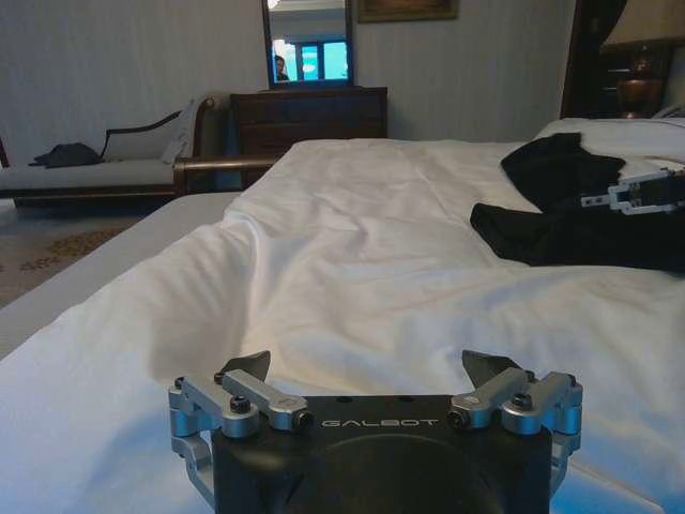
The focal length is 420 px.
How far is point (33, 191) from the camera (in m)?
3.02
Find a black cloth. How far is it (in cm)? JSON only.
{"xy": [564, 224], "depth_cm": 48.4}
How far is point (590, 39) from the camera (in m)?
3.26
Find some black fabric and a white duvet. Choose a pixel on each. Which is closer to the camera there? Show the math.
Black fabric: pixel (75, 154), depth ~ 332.3 cm
White duvet: pixel (348, 267), depth ~ 46.1 cm
Compare the depths: 46.1 < 332.3
Answer: white duvet
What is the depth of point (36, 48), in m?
3.33
